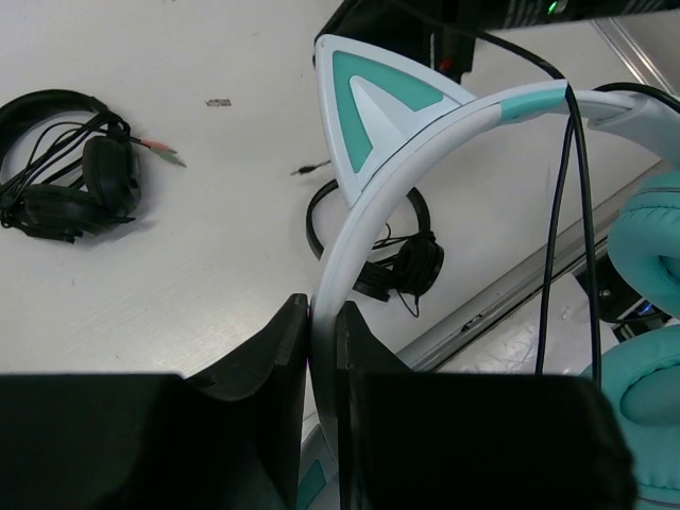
farther from camera (pixel (477, 224) vs pixel (611, 55))	pixel (611, 55)
camera-to-pixel (278, 445) distance (cm)	7.6
pixel (309, 65) z-depth (cm)	55.9
